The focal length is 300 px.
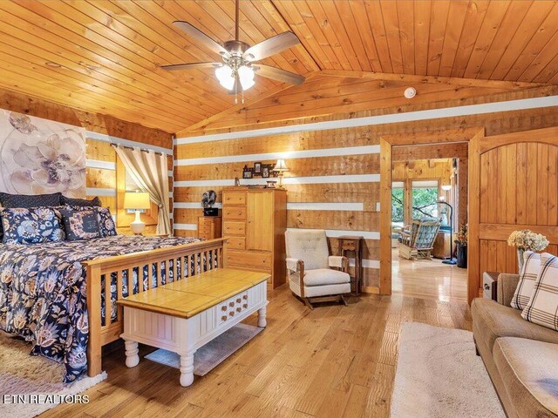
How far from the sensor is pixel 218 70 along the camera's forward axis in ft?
8.00

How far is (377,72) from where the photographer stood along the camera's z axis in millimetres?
4199

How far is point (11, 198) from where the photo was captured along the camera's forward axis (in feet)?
11.0

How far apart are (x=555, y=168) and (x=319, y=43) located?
2962 mm

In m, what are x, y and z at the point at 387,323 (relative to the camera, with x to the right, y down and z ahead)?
(1.14, 1.21, 3.20)

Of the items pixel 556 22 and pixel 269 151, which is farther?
pixel 269 151

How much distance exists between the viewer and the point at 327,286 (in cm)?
370

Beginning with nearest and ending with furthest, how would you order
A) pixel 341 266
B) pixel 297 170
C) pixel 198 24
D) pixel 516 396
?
pixel 516 396
pixel 198 24
pixel 341 266
pixel 297 170

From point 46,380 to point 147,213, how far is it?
11.6ft

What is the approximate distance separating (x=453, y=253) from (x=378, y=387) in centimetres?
592

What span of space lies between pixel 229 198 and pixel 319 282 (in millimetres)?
1994

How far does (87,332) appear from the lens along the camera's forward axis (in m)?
2.07

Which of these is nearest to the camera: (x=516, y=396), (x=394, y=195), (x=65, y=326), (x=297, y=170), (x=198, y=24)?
(x=516, y=396)

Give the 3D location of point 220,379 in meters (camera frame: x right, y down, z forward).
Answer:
(-0.42, 1.22, 2.17)

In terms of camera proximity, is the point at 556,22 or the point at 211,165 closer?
the point at 556,22

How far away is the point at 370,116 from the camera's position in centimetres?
433

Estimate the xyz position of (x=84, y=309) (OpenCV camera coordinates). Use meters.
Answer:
(-1.32, 0.68, 2.06)

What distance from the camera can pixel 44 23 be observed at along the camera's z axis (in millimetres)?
2777

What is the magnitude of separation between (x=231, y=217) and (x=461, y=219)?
16.8 feet

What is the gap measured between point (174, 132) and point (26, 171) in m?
2.57

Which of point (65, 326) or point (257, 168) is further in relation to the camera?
point (257, 168)

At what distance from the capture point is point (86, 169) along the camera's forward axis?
4480mm

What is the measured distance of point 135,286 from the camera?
8.15ft
